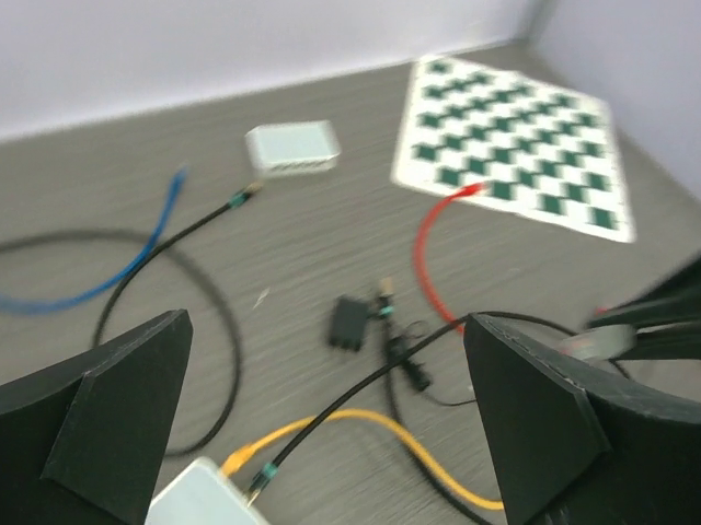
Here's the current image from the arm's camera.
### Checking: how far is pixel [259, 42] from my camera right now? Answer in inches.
26.1 inches

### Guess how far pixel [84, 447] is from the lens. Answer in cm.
8.6 centimetres

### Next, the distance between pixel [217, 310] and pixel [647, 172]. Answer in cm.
68.8 centimetres

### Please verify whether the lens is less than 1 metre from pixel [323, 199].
yes

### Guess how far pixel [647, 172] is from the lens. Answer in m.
0.753 metres

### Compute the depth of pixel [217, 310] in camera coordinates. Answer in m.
0.490 metres

